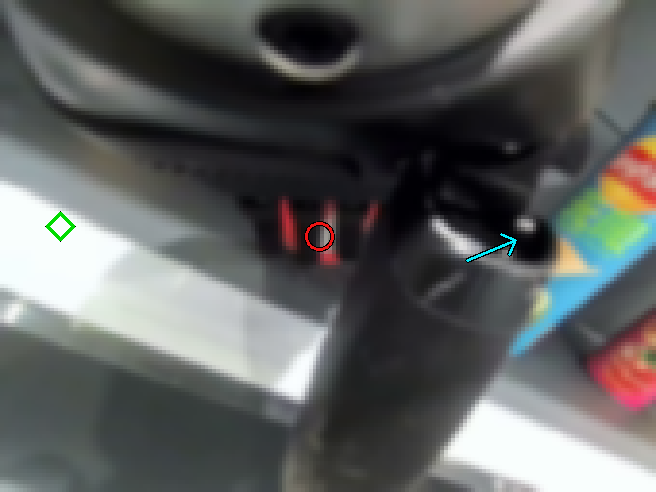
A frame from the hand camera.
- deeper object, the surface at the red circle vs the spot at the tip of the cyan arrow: surface at the red circle
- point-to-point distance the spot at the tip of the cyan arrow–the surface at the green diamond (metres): 0.137
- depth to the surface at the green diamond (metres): 0.106
